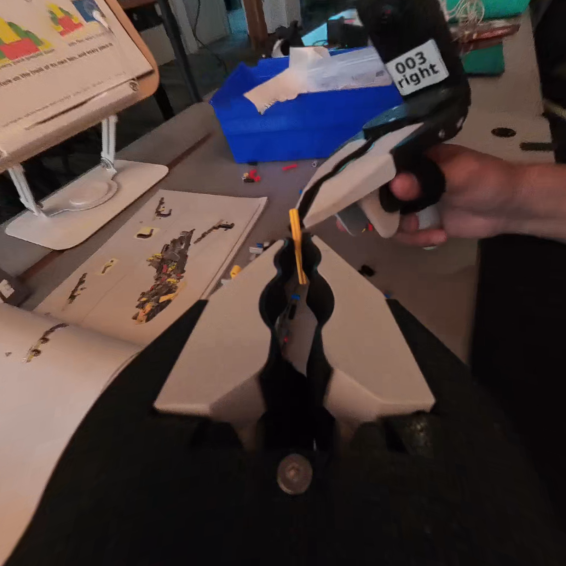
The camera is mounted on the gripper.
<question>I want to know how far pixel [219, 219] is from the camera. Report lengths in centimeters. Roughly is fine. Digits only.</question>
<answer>40</answer>
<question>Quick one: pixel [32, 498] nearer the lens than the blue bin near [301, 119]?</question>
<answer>Yes</answer>
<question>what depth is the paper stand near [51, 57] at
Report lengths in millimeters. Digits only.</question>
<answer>345</answer>
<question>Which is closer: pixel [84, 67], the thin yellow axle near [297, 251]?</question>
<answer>thin yellow axle near [297, 251]</answer>
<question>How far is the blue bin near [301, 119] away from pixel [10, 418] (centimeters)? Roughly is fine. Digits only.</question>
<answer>46</answer>
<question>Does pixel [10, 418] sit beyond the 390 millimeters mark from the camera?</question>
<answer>No</answer>
